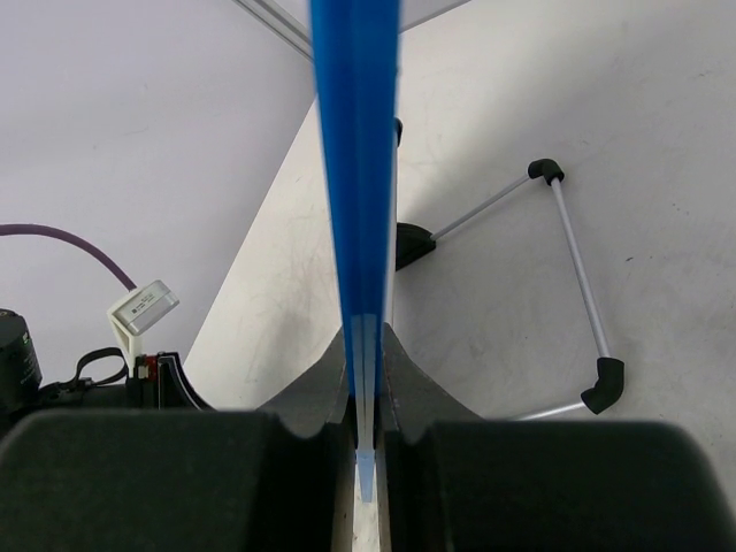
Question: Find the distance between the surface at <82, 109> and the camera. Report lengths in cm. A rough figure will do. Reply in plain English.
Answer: The surface at <82, 109> appears at a camera distance of 62 centimeters.

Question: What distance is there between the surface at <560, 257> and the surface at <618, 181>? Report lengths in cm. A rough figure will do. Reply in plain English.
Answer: Between the surface at <560, 257> and the surface at <618, 181>, the distance is 5 centimeters.

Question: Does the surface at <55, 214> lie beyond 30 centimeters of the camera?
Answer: yes

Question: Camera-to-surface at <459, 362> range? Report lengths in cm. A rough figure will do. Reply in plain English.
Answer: The z-distance from the camera to the surface at <459, 362> is 28 centimeters.

